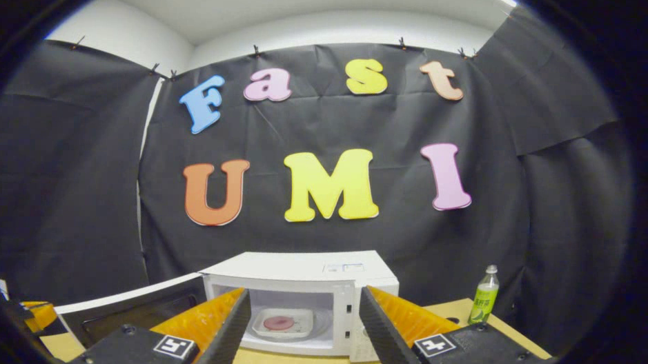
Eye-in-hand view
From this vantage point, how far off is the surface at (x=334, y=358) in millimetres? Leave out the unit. 347
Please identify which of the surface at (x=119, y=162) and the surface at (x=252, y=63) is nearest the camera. surface at (x=119, y=162)
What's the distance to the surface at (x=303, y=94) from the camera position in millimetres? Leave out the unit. 867
